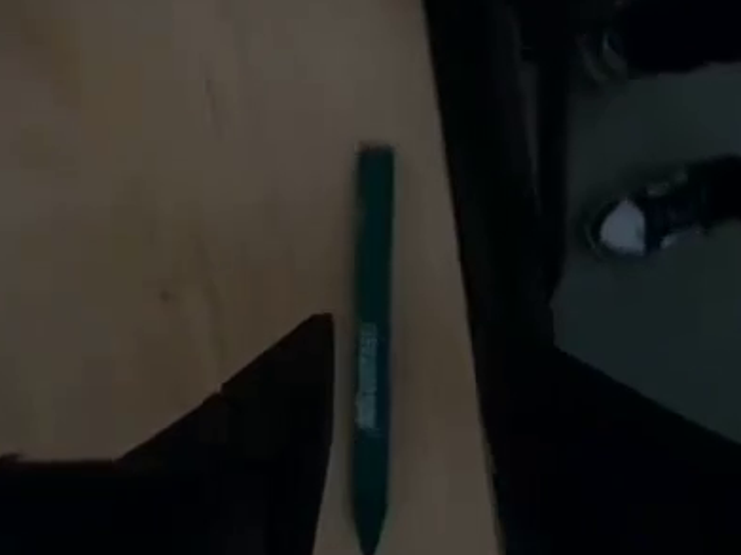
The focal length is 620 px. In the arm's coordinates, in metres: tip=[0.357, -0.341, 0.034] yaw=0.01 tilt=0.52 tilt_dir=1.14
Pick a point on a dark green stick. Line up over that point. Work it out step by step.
Dark green stick: at (374, 269)
Spot straight below the gripper: (366, 343)
Gap right in the image ≈ 0.001 m
Gap up in the image ≈ 0.017 m
Image right, in the arm's axes = (cos(yaw), sin(yaw)) = (cos(0.01), sin(0.01)) = (1.000, 0.010)
Image up, in the arm's axes = (-sin(yaw), cos(yaw)) = (-0.010, 1.000)
Move = gap right × image right + gap up × image up = 0.001 × (1.000, 0.010) + 0.017 × (-0.010, 1.000) = (0.001, 0.017) m
Goal = tip + move = (0.357, -0.341) + (0.001, 0.017) = (0.358, -0.324) m
Distance to move = √(0.001² + 0.017²) = 0.017 m
Already lined up (within 0.02 m)? 0.017 < 0.02, so yes
